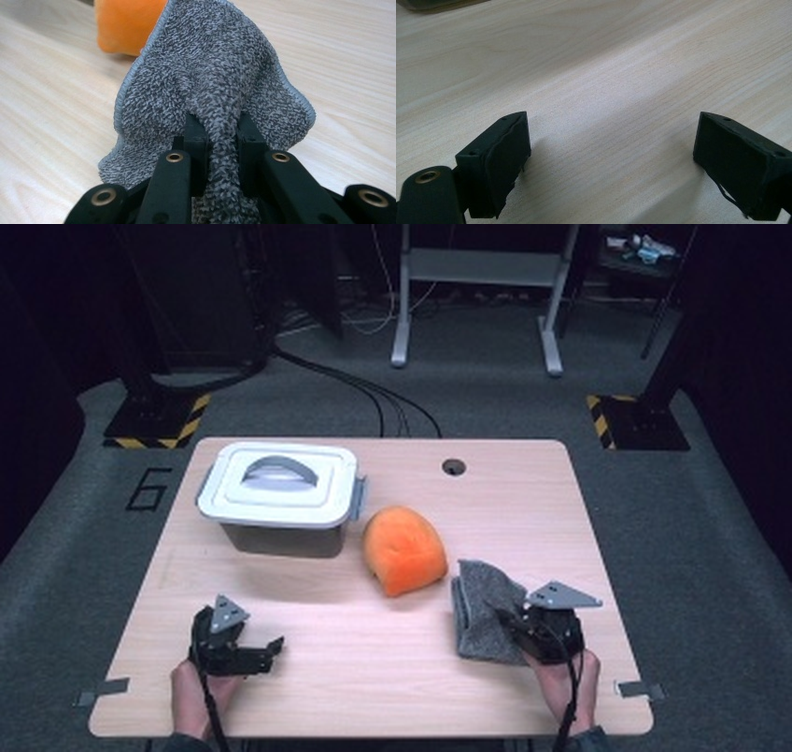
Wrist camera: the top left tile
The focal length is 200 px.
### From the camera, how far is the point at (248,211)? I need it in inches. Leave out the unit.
3.0

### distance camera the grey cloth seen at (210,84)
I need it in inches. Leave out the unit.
3.6

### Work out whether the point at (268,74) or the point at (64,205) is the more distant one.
point at (64,205)

